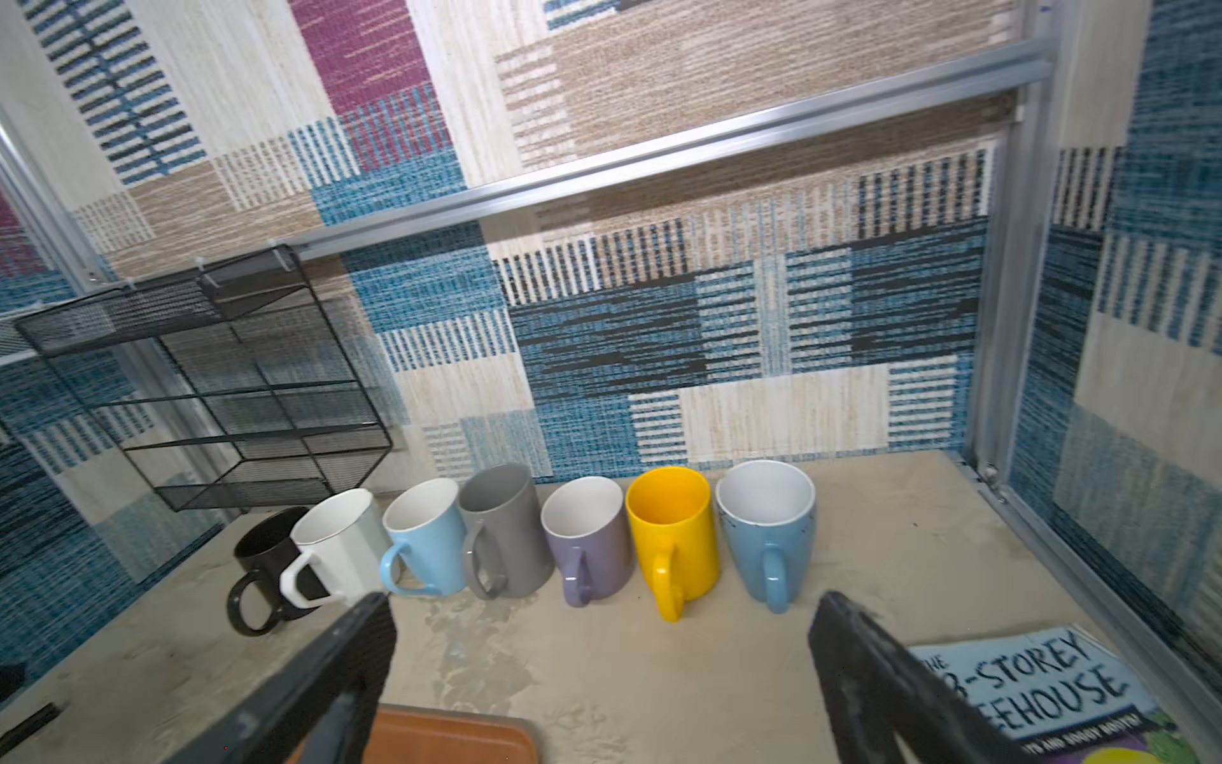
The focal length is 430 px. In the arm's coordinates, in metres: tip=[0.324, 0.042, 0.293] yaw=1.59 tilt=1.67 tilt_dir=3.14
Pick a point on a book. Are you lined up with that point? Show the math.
Book: pixel (1032, 689)
Spot straight below the gripper: below the picture
Gap right in the picture ≈ 0.231 m
Gap up in the picture ≈ 0.118 m
Picture right, in the arm's axes = (cos(yaw), sin(yaw)) = (cos(1.59), sin(1.59)) = (-0.019, 1.000)
Picture up, in the arm's axes = (-sin(yaw), cos(yaw)) = (-1.000, -0.019)
Move = gap right * picture right + gap up * picture up = 0.231 * (-0.019, 1.000) + 0.118 * (-1.000, -0.019) = (-0.122, 0.229) m
Goal = tip + move = (0.324, 0.042) + (-0.122, 0.229) = (0.202, 0.271) m
Length of the move = sqrt((-0.122)^2 + 0.229^2) = 0.259 m
Lined up (within 0.02 m)? 0.259 >= 0.02, so no
